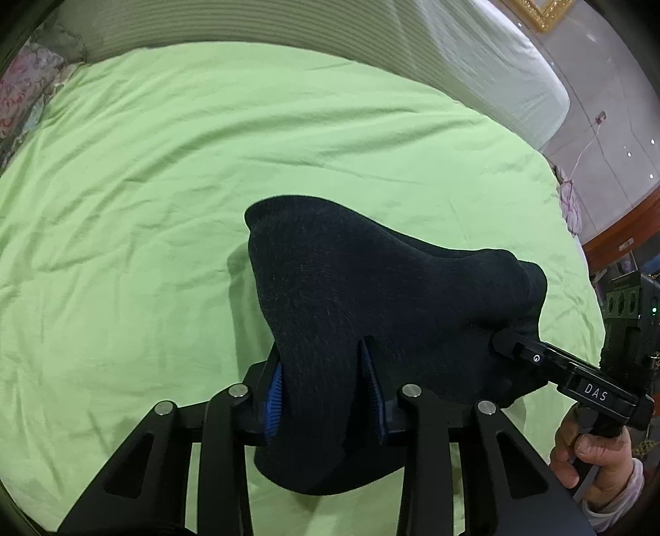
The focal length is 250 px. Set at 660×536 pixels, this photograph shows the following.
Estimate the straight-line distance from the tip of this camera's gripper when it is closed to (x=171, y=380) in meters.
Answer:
0.115

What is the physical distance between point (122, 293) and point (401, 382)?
0.660ft

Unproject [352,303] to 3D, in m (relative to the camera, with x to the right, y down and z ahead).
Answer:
(0.012, 0.013, 0.121)

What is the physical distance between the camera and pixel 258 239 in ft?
0.436

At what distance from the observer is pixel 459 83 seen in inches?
15.45

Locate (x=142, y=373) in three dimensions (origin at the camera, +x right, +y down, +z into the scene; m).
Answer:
(-0.132, 0.070, 0.136)

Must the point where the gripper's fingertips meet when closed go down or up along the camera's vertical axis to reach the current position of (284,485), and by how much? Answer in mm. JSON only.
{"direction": "down", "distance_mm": 62}

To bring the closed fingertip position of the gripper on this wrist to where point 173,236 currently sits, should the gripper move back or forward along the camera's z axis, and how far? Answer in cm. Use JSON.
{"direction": "forward", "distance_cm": 5.0}

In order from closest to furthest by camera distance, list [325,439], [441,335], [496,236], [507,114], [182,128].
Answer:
[325,439], [441,335], [182,128], [496,236], [507,114]

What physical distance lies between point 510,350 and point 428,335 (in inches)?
3.26

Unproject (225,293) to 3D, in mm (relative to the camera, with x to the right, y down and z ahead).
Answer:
(-76, 13, 179)

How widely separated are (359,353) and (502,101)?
2.445 feet

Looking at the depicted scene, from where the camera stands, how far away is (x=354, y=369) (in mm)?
104

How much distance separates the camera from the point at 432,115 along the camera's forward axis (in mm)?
355

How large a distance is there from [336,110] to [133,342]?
335 millimetres

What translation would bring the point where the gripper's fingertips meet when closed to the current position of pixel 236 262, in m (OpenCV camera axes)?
(-0.071, -0.045, 0.060)

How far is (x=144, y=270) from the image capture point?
0.540 ft

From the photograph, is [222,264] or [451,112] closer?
[222,264]

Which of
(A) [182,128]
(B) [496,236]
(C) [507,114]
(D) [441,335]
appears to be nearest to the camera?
(D) [441,335]

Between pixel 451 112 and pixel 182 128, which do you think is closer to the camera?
pixel 182 128

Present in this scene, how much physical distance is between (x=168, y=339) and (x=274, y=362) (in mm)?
111

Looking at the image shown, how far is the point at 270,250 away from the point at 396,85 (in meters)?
0.424

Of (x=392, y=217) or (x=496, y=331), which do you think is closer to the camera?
(x=496, y=331)

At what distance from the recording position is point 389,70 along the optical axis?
14.36 inches

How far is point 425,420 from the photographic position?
61mm

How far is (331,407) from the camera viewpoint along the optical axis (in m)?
0.095

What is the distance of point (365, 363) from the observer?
0.098 metres
